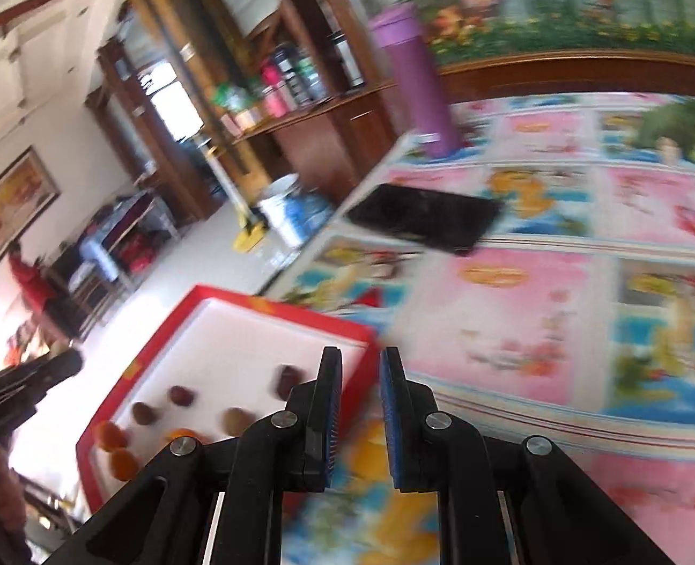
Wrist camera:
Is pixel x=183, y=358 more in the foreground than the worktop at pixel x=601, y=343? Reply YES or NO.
NO.
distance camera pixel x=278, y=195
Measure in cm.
Around 184.3 cm.
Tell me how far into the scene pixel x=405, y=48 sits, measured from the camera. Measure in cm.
Around 33.2 cm.
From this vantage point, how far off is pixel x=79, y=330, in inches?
Around 115.6 in.
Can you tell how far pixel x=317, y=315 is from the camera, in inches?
Around 9.1 in.
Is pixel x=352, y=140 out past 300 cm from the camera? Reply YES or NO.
NO.
